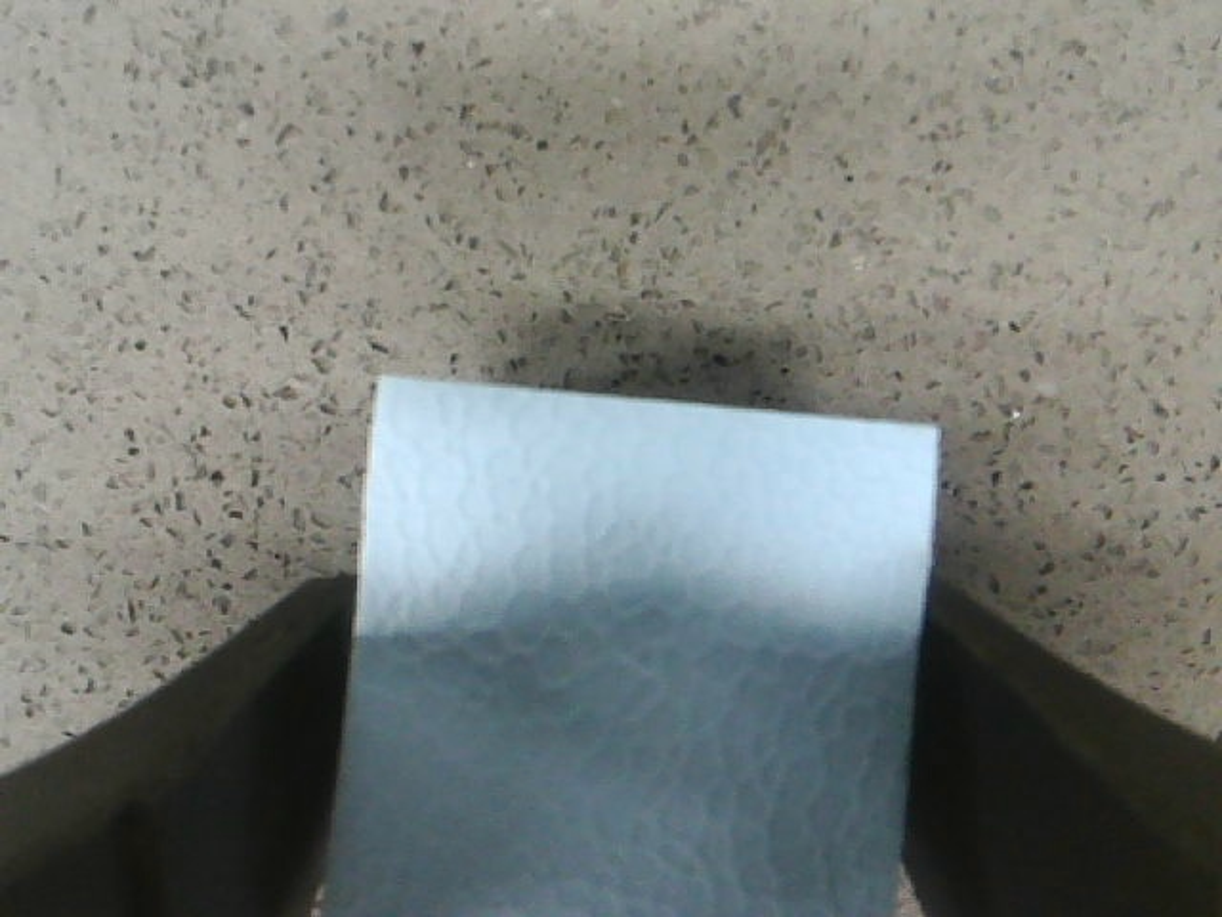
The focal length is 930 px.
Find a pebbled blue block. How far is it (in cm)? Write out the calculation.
Location: (634, 658)
Endpoints: (355, 645), (911, 697)
Apparent size = sqrt((911 - 355)^2 + (697 - 645)^2) = 558 px
Real size: about 5.8 cm
Distance from the camera = focal length * real size / apparent size = 930 * 5.8 / 558 = 9.7 cm
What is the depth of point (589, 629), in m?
0.098
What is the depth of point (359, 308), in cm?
16.4
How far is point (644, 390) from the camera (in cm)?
16.2
